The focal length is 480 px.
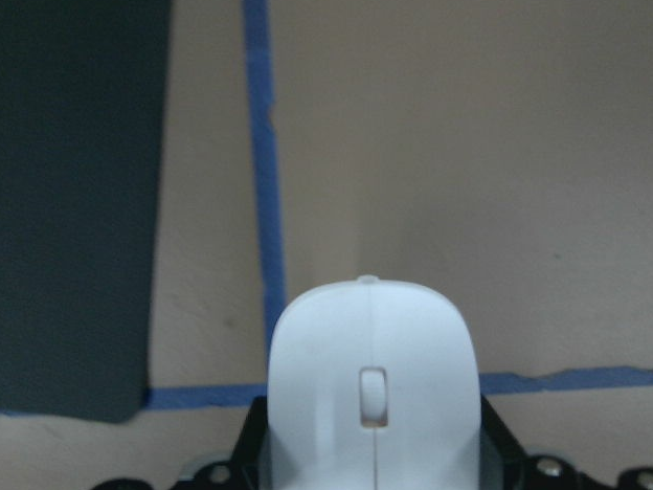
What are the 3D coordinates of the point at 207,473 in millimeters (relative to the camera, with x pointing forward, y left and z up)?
(109, 27, -51)

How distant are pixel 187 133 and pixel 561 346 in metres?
0.18

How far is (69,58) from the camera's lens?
0.18 metres

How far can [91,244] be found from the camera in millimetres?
190

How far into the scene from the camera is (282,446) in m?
0.12

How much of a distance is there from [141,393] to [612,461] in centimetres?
20.8

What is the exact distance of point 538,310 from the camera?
0.668ft

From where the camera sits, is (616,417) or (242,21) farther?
(616,417)

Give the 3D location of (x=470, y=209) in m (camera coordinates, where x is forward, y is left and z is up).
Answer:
(0.196, -0.059, 0.014)

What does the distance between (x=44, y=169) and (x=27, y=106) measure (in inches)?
0.93

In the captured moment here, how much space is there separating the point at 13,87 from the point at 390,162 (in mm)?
145

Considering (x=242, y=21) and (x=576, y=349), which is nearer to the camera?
(x=242, y=21)

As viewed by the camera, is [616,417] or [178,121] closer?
[178,121]

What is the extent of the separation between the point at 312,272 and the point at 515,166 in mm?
93

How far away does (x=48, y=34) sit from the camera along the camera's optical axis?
179 millimetres

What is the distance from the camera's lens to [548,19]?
0.19 meters

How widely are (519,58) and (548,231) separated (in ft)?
0.23

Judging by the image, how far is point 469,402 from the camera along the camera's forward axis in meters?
0.12

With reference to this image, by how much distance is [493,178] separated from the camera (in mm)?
195

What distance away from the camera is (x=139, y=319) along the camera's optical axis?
19.5 centimetres

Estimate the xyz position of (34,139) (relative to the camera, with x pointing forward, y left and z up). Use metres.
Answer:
(0.184, 0.110, 0.040)
